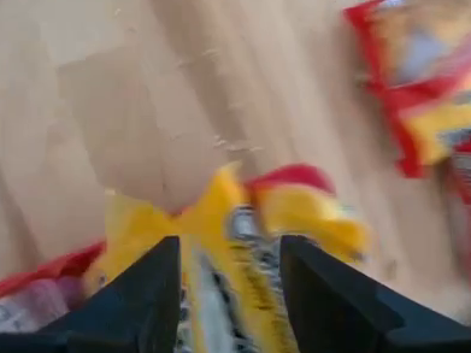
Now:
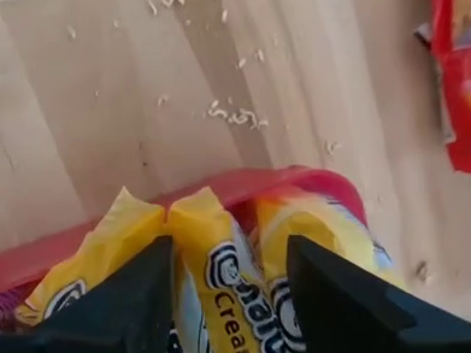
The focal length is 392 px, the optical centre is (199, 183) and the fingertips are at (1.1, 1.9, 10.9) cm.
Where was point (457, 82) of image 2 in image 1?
[394, 111]
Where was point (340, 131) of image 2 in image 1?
[312, 152]
